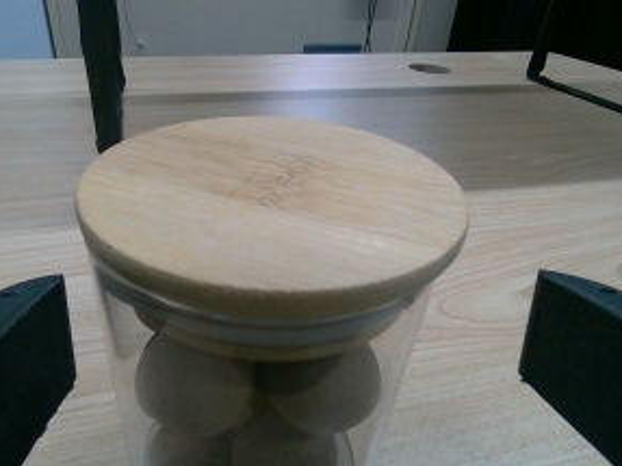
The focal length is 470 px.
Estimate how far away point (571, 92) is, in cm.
53.2
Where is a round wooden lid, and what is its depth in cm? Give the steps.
Location: (276, 219)
Endpoints: (79, 218), (467, 218)
Span in the image = 467 - 79 = 388 px
Actual span ≈ 6.6 cm
Distance from the camera = focal length · actual span / span in the image = 470 · 6.6 / 388 = 8.0 cm
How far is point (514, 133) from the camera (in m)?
0.402
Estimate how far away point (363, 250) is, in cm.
7.3
